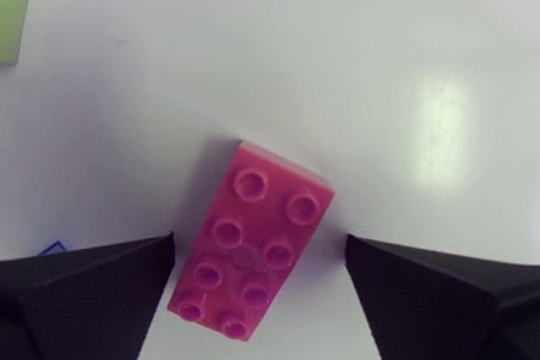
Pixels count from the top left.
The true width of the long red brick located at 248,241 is 33 millimetres.
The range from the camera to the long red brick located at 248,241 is 101 millimetres.
